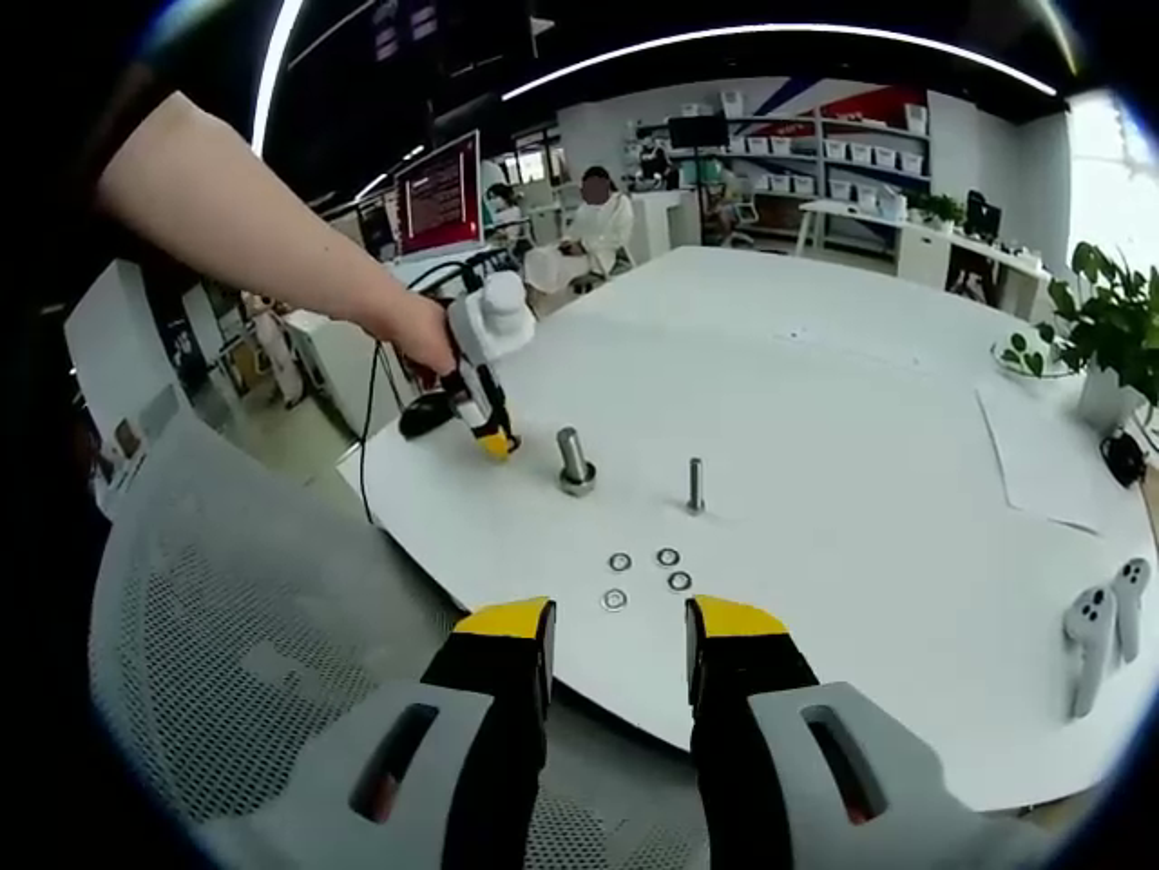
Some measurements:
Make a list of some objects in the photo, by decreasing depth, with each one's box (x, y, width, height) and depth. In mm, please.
- computer monitor: [397, 130, 87, 129]; 638 mm
- silver metal bolt: [558, 426, 38, 71]; 367 mm
- silver metal bolt: [686, 457, 18, 58]; 327 mm
- metal washer: [666, 571, 26, 22]; 282 mm
- metal washer: [601, 589, 27, 24]; 277 mm

